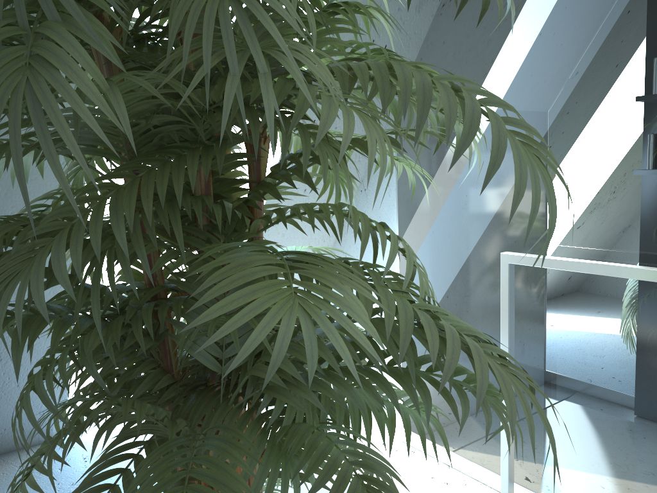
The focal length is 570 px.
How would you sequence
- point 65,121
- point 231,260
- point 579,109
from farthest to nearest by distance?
point 579,109 > point 231,260 > point 65,121

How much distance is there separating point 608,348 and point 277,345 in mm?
1434

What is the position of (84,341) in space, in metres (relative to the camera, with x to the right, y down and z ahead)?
(-0.30, 0.12, 0.71)

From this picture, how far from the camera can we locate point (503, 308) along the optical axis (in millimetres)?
1714

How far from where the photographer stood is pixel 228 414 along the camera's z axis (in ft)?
2.49

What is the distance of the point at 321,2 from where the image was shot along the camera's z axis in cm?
99

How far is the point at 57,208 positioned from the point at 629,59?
1422 millimetres

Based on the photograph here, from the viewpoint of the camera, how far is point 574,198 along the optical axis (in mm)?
1627

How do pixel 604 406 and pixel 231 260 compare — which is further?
pixel 604 406

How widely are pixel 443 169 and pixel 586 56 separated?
0.60 m

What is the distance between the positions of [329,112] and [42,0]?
252mm

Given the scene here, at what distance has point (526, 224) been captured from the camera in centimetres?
177

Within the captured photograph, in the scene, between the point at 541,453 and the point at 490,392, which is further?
the point at 541,453

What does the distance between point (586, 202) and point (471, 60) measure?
2.01 feet

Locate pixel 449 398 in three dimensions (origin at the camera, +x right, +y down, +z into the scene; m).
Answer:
(0.15, 0.18, 0.68)

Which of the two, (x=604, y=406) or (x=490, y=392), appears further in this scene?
(x=604, y=406)

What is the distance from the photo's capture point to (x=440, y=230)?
206cm

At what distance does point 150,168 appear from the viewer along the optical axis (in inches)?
27.5

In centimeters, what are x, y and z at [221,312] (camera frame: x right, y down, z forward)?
(-9, 5, 45)

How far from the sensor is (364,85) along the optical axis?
0.60 m

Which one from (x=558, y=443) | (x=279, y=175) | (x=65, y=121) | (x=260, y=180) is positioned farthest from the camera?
(x=558, y=443)

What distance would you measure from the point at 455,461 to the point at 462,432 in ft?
0.42

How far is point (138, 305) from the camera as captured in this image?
782mm
